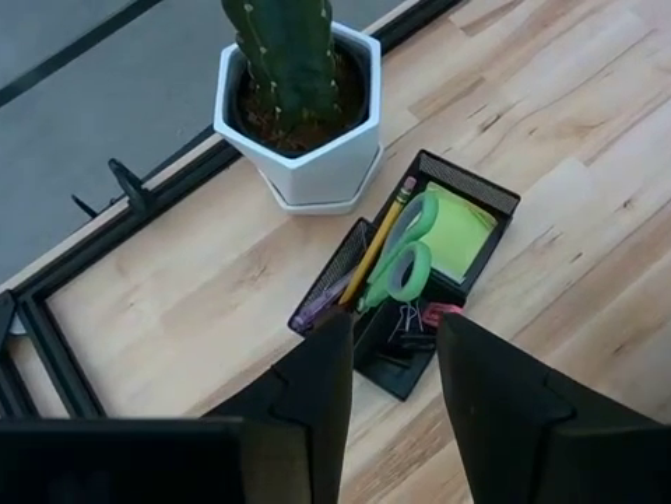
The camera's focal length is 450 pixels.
Seen from the camera, pixel (351,429) lies at a depth of 0.404m.
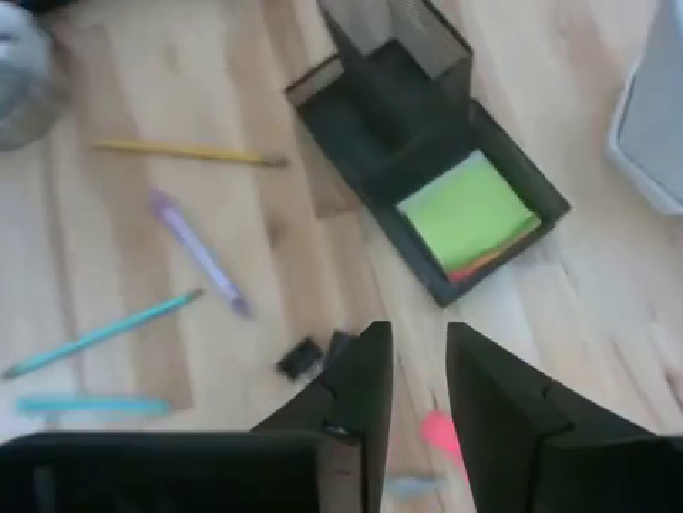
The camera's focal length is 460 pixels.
Seen from the camera, pixel (279,154) lies at a depth of 0.394m.
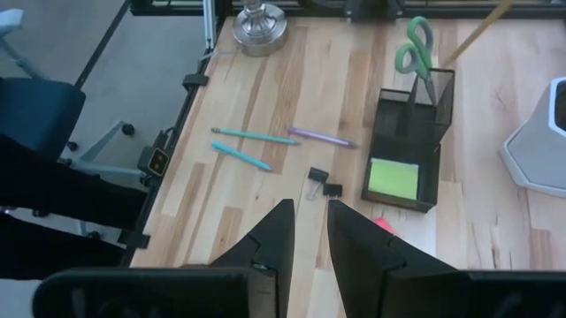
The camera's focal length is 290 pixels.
Seen from the camera, pixel (523,119) lies at a depth of 0.494m.
